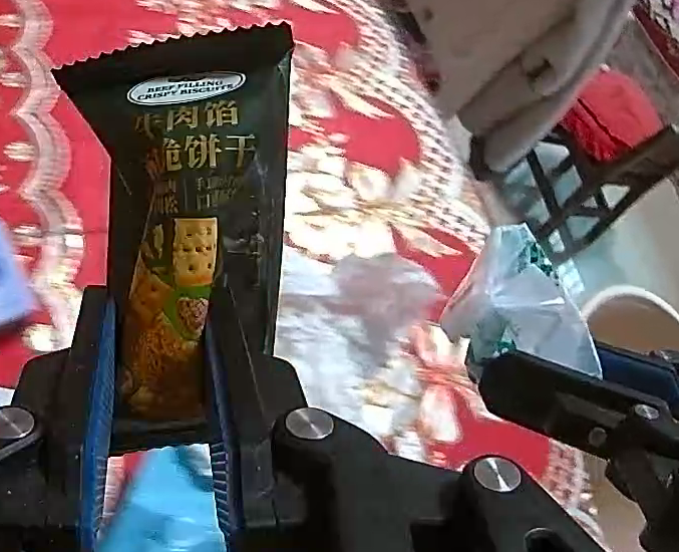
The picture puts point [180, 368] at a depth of 11.1 cm.
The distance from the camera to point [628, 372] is 17.2 cm.
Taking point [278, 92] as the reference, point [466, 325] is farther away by 4.9 cm.
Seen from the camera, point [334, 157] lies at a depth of 36.5 cm.
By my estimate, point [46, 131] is 28.4 cm from the camera.
